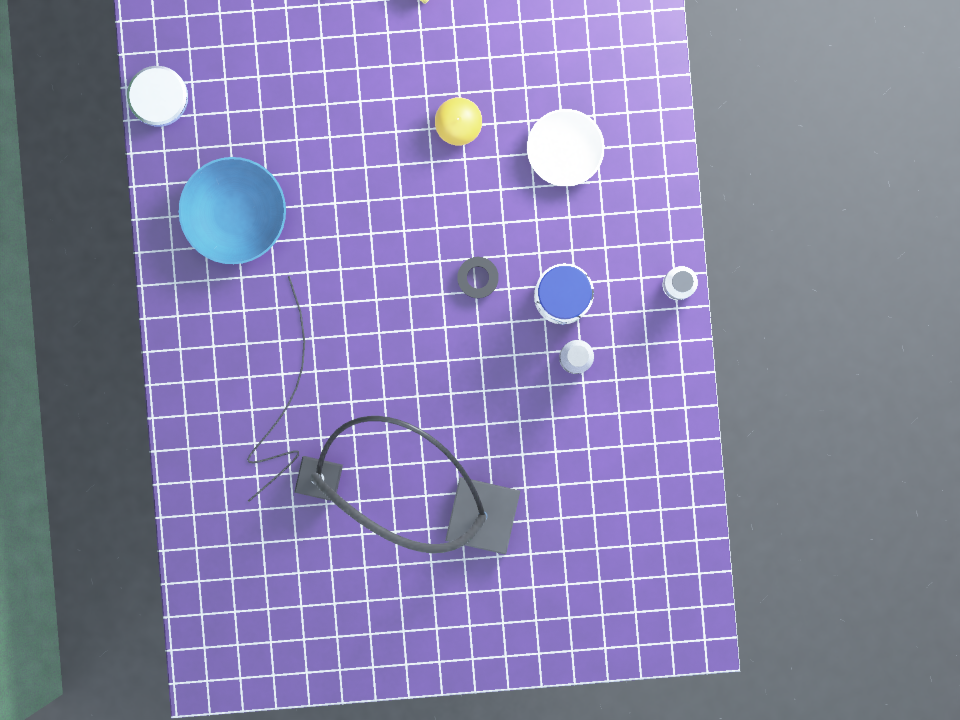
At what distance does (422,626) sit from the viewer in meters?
4.530

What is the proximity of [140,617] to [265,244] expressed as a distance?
1002 mm

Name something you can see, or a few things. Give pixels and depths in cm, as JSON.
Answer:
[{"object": "can", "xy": [157, 96], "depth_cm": 450.8}, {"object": "bottle", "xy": [576, 356], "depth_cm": 440.6}]

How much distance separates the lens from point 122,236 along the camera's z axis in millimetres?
5284

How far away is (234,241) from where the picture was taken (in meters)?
4.534

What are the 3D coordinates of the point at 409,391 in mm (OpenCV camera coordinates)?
(-101, 45, 4536)

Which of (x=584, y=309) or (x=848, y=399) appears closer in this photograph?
(x=584, y=309)

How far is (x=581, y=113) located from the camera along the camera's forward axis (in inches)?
177.58

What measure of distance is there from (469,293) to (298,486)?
369mm

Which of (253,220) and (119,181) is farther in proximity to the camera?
(119,181)

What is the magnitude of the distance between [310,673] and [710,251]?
1168mm

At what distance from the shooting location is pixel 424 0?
450.9 centimetres

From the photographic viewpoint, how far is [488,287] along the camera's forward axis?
451.9 cm

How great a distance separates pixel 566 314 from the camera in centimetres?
439.3

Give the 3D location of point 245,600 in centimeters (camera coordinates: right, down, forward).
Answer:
(-33.7, 34.5, 453.1)

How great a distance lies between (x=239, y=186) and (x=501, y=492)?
579mm

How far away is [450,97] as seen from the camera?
454.3cm
